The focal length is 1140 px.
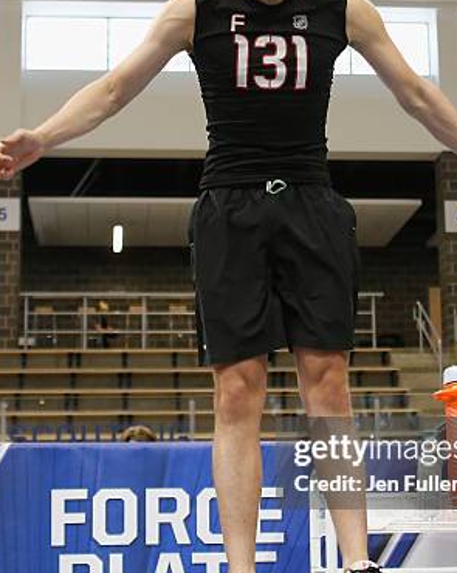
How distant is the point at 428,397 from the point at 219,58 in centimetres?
1290

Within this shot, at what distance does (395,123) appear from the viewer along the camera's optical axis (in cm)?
1720

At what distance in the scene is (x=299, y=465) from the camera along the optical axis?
3261mm

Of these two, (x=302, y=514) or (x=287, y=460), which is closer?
(x=287, y=460)

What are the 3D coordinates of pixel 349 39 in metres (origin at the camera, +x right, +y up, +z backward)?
(0.29, 0.60, -2.76)

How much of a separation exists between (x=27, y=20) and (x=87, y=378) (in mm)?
5671

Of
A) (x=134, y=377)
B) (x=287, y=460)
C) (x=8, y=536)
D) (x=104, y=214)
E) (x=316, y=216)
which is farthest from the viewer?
(x=104, y=214)

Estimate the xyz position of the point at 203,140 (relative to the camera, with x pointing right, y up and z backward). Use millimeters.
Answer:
(-364, 2164, -16891)

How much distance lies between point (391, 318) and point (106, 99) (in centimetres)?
2045

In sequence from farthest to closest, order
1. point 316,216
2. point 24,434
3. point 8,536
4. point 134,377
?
point 134,377 → point 24,434 → point 8,536 → point 316,216

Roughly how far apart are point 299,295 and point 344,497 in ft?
1.66

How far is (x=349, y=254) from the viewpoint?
2674 millimetres

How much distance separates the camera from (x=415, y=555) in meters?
4.32

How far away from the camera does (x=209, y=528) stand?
427cm

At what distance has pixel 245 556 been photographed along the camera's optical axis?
262cm

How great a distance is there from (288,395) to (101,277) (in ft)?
29.4

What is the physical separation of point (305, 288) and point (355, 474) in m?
0.48

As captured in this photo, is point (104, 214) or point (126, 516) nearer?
point (126, 516)

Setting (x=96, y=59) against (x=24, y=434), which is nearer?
(x=24, y=434)

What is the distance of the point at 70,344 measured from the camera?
846 inches

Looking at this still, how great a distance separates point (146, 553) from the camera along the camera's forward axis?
4259 millimetres

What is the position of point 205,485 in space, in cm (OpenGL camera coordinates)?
(-9, -75, -429)

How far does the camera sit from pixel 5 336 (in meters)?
16.9
